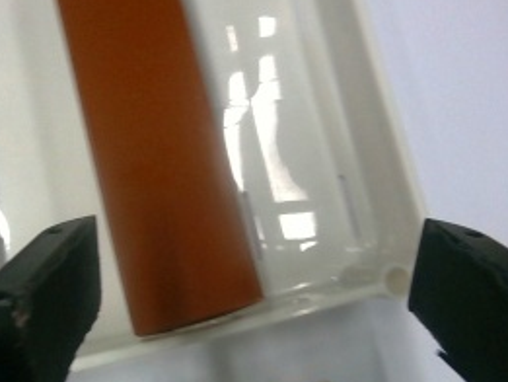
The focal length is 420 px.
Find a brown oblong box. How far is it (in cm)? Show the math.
Pixel: (154, 133)
Edges: (96, 165), (221, 135)
Apparent size = √((221 − 96)² + (165 − 135)²) = 129 px
Real size ≈ 4.8 cm
Distance = focal length × real size / apparent size = 420 × 4.8 / 129 = 15.6 cm
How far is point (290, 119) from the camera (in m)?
0.228
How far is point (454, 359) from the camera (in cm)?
8.3
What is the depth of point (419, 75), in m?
0.249
